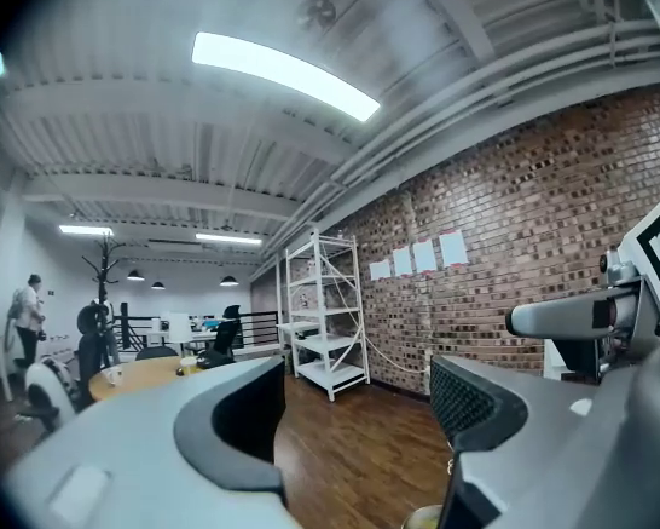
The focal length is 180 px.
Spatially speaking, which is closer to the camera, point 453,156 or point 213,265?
point 453,156

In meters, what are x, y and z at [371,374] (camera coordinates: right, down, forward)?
(0.498, 1.394, 2.045)

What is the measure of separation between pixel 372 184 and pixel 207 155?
2.160 metres

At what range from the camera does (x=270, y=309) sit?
199.45 inches

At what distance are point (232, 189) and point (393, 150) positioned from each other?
2148 millimetres

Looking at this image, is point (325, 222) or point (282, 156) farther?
point (325, 222)

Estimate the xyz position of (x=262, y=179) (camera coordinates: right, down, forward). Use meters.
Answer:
(-1.032, -1.275, 2.616)

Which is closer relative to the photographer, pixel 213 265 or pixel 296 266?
pixel 296 266

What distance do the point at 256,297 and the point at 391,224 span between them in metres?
4.662

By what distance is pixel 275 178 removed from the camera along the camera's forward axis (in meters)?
2.612

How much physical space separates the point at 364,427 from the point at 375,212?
2.273 m

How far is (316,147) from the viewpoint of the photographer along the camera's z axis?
1.721 metres

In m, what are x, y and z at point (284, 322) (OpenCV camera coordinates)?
(-1.204, 1.504, 4.646)

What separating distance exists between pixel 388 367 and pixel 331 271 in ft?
4.765

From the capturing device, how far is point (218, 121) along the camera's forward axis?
1.257 metres

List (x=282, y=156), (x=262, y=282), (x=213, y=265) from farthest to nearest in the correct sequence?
(x=262, y=282) → (x=213, y=265) → (x=282, y=156)

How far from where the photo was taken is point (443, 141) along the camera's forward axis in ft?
4.658

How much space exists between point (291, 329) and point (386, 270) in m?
1.635

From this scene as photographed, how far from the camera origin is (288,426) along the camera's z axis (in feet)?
4.325

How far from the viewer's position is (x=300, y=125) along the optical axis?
1629 mm

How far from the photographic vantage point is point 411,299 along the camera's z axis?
1.677m

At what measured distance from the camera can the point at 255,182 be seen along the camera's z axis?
2.646m

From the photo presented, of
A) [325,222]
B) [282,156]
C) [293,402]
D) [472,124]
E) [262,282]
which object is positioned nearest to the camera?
[472,124]
